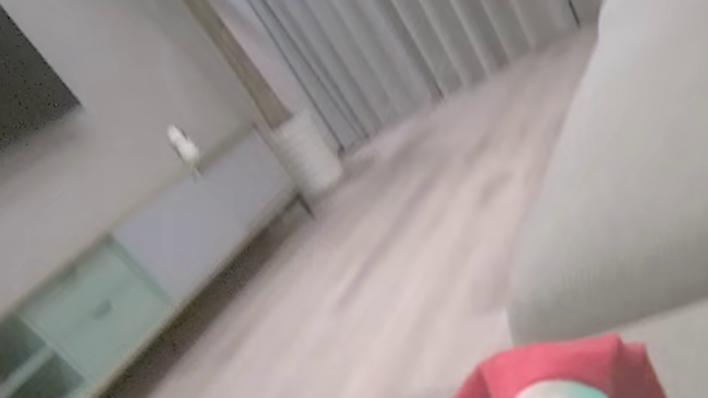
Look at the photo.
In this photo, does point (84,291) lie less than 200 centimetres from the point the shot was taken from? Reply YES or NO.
NO
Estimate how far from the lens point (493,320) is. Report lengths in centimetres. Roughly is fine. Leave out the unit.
141
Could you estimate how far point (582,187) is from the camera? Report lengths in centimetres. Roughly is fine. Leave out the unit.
74
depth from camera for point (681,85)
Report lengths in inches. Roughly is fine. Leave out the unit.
32
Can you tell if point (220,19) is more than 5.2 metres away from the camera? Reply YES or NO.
NO
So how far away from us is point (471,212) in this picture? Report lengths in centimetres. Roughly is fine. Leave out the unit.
215
